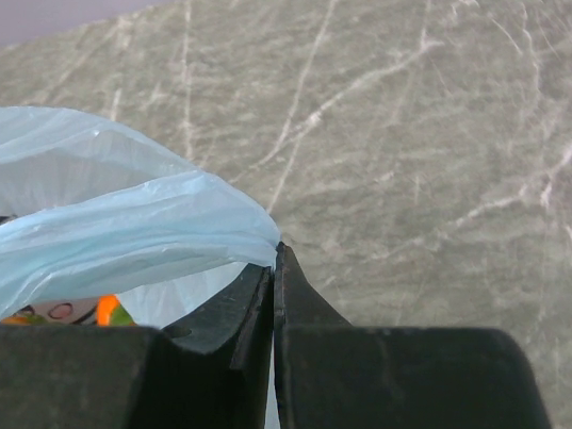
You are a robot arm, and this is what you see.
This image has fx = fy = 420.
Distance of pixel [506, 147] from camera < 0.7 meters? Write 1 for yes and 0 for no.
1
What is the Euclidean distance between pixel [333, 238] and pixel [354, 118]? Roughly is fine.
0.13 meters.
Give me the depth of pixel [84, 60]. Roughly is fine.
0.61 meters.
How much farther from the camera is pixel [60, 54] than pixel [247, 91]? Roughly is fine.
0.17 meters.
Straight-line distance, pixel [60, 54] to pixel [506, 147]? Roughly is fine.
0.65 meters.
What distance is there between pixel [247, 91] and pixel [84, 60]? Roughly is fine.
0.31 meters.
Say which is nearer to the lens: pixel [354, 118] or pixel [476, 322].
Pixel [476, 322].
